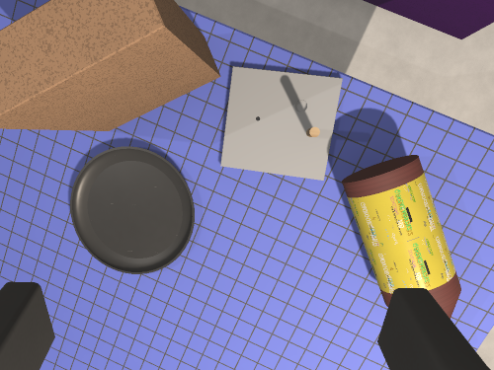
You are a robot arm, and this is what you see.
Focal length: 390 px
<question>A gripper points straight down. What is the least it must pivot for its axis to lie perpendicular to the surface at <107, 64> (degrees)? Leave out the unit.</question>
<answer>90</answer>
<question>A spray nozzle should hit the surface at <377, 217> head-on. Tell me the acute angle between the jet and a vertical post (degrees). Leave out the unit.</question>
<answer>33</answer>
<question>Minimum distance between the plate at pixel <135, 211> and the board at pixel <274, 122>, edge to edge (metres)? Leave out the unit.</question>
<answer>0.04</answer>
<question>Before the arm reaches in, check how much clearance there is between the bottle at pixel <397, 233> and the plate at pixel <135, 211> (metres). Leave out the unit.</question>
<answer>0.16</answer>
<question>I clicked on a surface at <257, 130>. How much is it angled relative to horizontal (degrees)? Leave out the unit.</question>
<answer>0</answer>
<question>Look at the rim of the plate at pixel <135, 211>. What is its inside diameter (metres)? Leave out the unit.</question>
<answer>0.14</answer>
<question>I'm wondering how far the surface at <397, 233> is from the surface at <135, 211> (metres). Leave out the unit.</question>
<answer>0.27</answer>
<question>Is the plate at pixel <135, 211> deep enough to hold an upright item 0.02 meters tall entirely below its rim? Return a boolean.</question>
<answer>False</answer>
